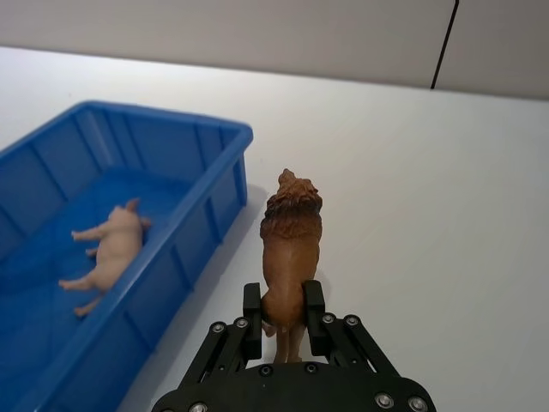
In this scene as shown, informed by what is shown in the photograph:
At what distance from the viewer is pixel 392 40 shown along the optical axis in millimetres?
449

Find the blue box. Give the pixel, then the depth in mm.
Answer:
(171,123), 294 mm

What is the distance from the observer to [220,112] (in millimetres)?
446

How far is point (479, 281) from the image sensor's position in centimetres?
24.3

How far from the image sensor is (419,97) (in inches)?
17.78

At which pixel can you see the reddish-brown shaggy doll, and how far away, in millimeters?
(290,225), 170 millimeters

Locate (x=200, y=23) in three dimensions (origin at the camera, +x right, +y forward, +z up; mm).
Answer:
(-112, 518, 282)

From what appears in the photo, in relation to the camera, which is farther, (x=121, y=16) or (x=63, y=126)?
(x=121, y=16)

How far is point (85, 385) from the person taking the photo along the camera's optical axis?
15.7 cm

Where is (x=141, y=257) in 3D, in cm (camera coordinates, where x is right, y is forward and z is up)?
(-7.1, 18.1, -2.8)

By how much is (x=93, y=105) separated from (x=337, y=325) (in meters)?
0.297

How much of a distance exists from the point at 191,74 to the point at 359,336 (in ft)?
1.665

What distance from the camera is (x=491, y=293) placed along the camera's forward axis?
236 millimetres

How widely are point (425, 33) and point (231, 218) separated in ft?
1.173

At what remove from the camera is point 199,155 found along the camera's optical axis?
1.010 ft

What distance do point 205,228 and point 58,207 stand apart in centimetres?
16.0

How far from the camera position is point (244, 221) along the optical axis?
0.974ft

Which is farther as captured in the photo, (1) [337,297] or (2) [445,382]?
(1) [337,297]

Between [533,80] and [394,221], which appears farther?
[533,80]
